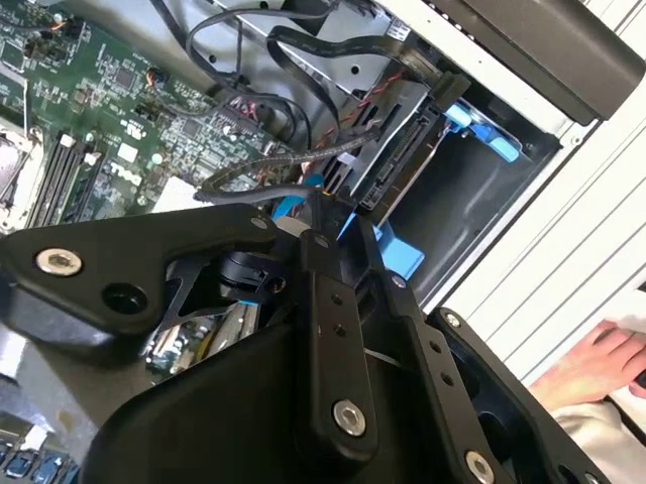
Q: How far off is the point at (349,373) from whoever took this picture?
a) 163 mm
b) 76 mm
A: b)
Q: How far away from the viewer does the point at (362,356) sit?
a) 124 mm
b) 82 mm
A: b)
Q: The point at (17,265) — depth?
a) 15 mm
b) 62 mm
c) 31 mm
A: b)
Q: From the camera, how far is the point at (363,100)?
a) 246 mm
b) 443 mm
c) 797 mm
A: a)
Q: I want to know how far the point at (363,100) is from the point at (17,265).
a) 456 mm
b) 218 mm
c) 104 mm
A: b)
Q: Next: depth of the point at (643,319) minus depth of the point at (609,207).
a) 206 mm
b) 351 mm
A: a)
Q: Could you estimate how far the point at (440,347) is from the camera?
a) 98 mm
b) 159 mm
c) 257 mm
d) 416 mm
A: a)
